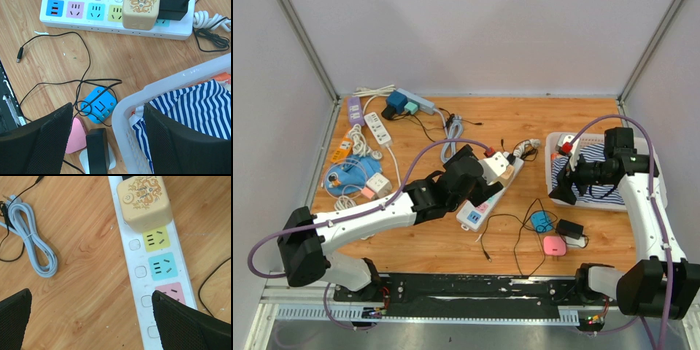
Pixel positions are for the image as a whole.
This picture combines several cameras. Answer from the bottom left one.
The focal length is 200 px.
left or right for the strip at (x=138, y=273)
right
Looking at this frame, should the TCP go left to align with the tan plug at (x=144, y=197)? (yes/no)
No
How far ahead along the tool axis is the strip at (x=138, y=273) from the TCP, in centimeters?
9.9
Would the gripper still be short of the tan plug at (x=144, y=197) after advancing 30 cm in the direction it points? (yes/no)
No
